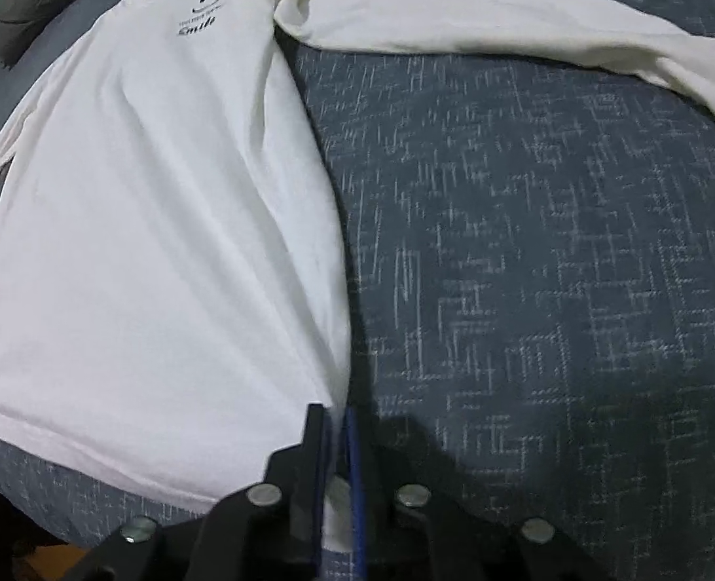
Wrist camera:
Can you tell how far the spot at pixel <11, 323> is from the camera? Approximately 25.4 centimeters.
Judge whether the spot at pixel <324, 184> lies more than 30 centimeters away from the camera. No.
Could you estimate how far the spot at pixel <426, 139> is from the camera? Approximately 18.7 centimeters.
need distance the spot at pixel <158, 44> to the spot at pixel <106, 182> Approximately 19.4 centimeters.
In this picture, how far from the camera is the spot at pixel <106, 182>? Approximately 25.8 centimeters.
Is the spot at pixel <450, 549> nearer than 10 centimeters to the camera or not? Yes.
